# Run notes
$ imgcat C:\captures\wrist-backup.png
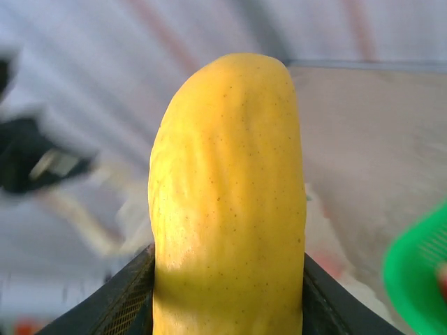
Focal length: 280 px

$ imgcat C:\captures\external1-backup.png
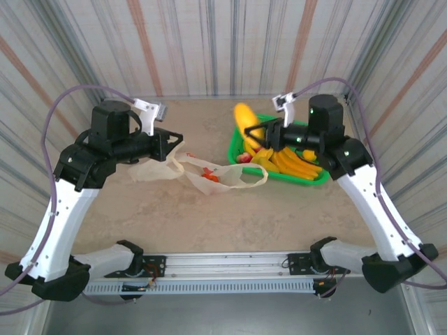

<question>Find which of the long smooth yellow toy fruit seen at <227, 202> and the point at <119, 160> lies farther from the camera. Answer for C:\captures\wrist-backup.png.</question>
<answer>point at <119, 160></answer>
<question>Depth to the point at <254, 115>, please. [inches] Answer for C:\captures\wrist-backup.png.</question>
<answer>3.2</answer>
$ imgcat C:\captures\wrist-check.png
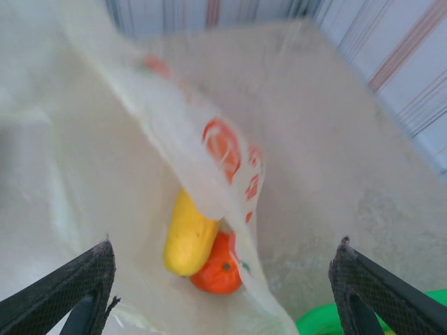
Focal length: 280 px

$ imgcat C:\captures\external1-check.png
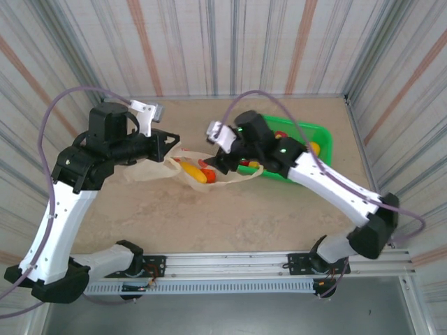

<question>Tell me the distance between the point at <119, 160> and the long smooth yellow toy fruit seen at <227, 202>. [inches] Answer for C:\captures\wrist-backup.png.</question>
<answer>29.5</answer>
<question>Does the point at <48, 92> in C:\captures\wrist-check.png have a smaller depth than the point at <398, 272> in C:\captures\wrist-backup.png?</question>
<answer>no</answer>
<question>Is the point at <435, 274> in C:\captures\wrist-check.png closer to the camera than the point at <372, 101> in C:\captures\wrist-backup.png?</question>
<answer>yes</answer>
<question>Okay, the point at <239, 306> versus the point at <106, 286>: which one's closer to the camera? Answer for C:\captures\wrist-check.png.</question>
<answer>point at <106, 286></answer>
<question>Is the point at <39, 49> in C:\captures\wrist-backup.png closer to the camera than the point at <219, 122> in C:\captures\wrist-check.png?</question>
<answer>no</answer>
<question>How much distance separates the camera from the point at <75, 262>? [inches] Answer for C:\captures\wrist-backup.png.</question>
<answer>31.2</answer>
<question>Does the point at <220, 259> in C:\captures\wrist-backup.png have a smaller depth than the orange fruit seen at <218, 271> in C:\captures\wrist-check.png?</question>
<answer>yes</answer>
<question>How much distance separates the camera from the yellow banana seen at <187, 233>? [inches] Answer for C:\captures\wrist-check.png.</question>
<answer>10.6</answer>
